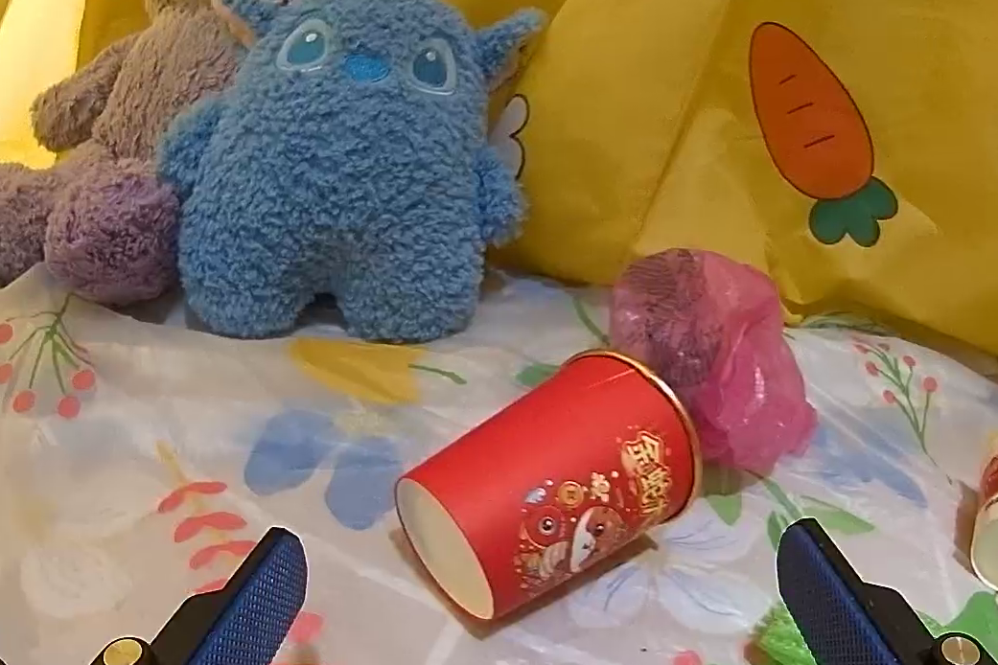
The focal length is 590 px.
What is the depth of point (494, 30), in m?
0.29
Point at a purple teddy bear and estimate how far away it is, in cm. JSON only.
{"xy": [167, 78], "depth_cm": 30.6}
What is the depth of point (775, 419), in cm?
24.0
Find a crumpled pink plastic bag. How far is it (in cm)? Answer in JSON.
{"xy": [713, 355], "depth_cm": 22.6}
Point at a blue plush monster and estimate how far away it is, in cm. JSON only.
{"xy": [349, 164], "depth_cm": 25.1}
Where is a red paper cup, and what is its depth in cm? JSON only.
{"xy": [550, 490], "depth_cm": 16.4}
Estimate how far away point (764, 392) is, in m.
0.23
